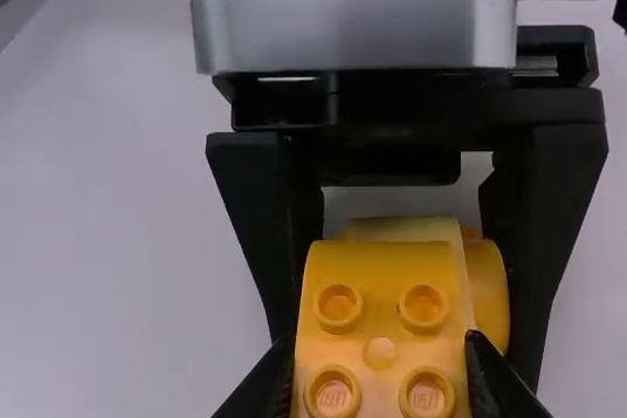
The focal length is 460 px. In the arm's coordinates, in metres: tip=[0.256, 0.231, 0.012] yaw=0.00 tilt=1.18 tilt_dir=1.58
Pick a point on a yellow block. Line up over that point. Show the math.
Yellow block: at (388, 309)
Where the gripper would land: (379, 359)
Offset right in the picture ≈ 0.002 m
Offset up in the picture ≈ 0.005 m
Picture right, in the arm's axes = (cos(yaw), sin(yaw)) = (cos(0.00), sin(0.00)) = (1.000, 0.000)
Picture up, in the arm's axes = (-sin(yaw), cos(yaw)) = (0.000, 1.000)
Move = offset right × picture right + offset up × picture up = 0.002 × (1.000, 0.000) + 0.005 × (0.000, 1.000) = (0.002, 0.005) m
New position = tip + move = (0.256, 0.231) + (0.002, 0.005) = (0.258, 0.236) m
Distance to move = √(0.002² + 0.005²) = 0.005 m
Lined up before moving (within 0.02 m)? 0.005 < 0.02, so yes
